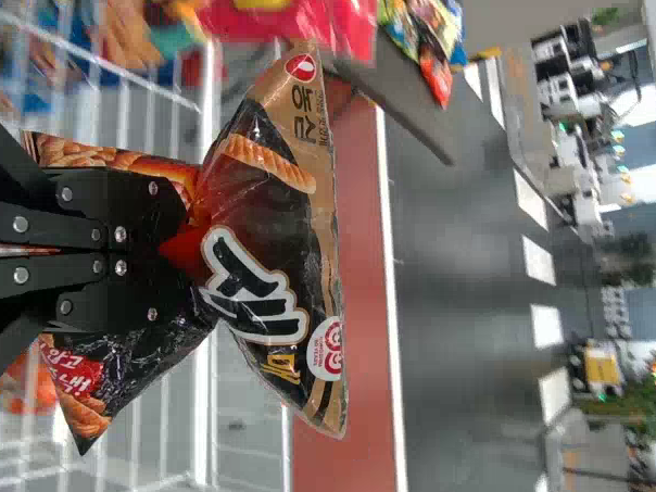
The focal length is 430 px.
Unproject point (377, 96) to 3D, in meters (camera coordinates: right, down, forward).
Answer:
(0.134, -0.408, 1.159)

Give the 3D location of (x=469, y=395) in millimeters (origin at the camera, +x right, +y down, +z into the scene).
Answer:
(1127, 1195, 3359)

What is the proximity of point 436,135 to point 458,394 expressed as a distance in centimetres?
242.8

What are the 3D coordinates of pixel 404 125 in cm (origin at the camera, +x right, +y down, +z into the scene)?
(23.2, -36.6, 129.1)

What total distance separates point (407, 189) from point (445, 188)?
0.723m

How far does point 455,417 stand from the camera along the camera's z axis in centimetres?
310.5

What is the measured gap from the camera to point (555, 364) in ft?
18.961

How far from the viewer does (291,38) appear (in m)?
0.302

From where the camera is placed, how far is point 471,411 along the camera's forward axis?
3352 mm

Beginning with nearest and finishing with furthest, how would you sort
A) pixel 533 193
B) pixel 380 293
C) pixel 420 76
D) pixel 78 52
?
pixel 78 52
pixel 420 76
pixel 380 293
pixel 533 193

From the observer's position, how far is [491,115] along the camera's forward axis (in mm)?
5161

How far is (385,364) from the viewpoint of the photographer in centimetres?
249.3

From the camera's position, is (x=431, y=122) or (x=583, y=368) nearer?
(x=431, y=122)

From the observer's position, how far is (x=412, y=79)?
1319 mm

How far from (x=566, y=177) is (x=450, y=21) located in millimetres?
6576

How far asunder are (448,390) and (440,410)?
19.0 cm

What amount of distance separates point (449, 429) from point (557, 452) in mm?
2784

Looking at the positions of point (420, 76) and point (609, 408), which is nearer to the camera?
point (420, 76)

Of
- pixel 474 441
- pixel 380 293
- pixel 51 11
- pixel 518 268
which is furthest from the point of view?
pixel 518 268

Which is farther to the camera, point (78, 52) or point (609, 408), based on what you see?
point (609, 408)

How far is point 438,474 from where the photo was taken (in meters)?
2.780

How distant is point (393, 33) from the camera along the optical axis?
1209 millimetres

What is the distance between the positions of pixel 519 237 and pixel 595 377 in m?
3.132
